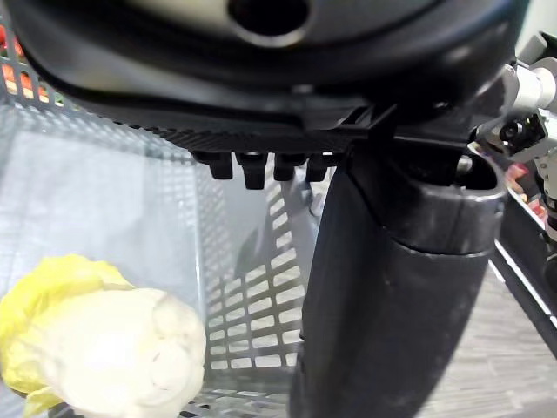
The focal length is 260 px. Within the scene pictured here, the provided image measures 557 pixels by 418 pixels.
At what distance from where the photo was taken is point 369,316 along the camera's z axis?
0.051 m

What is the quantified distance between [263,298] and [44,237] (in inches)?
8.42

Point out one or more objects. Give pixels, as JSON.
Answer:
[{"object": "yellow-white cabbage", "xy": [104, 347]}]

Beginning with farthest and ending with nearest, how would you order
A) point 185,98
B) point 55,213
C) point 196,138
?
point 55,213 → point 196,138 → point 185,98

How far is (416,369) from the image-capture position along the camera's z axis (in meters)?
0.054

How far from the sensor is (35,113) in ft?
0.908

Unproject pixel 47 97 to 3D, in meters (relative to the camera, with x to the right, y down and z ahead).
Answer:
(-0.252, -0.134, 0.266)

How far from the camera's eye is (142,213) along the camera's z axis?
296mm

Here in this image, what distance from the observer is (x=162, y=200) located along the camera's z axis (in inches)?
12.32

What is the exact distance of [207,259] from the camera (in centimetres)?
28.8

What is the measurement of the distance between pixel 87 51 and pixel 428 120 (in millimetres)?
63

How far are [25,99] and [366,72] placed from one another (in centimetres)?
38.0

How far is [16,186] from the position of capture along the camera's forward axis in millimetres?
246

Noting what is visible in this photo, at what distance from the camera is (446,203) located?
44 millimetres

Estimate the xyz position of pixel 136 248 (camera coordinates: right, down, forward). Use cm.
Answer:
(-16.3, 2.5, 27.7)

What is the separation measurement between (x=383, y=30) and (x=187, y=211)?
1.031ft

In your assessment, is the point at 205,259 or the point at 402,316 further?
the point at 205,259

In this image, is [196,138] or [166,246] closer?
[196,138]
